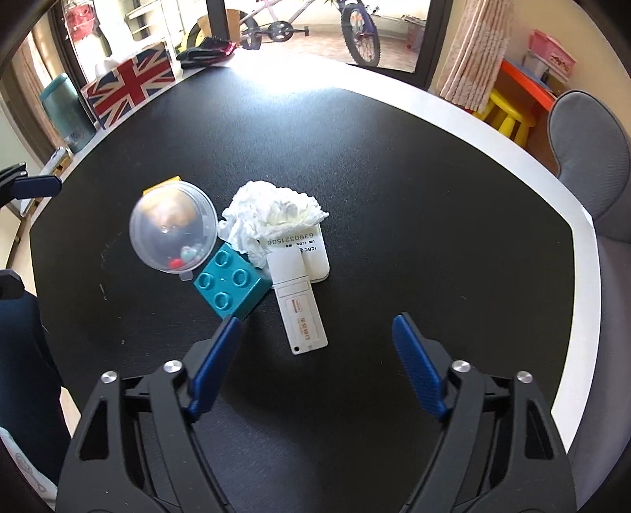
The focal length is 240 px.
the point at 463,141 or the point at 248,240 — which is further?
the point at 463,141

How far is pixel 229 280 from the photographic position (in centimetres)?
12.1

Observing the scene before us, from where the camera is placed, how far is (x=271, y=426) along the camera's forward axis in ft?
0.355

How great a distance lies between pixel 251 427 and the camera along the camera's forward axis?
0.107 meters

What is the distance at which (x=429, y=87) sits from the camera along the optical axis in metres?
1.010

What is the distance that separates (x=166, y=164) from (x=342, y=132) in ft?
0.583

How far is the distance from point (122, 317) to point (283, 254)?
131mm

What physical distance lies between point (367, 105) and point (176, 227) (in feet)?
0.784

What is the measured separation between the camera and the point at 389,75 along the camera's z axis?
1014 mm

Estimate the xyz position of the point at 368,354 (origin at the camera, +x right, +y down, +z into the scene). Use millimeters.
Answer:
(30, 55, 127)

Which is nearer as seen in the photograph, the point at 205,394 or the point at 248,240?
the point at 205,394

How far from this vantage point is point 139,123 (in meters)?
0.247

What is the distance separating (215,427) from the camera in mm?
106

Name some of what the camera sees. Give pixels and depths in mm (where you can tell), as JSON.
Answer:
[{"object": "Union Jack box", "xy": [130, 89]}, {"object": "teal container", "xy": [65, 111]}, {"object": "crumpled white tissue", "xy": [272, 217], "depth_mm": 122}, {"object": "white card", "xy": [316, 257], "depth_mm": 143}, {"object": "teal brick", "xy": [231, 282], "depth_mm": 121}, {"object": "white stick", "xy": [302, 316], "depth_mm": 123}]

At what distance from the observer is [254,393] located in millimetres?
117

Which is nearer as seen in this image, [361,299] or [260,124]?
[361,299]

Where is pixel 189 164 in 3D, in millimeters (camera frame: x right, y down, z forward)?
(-118, -86, 195)

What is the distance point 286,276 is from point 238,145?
0.148 meters
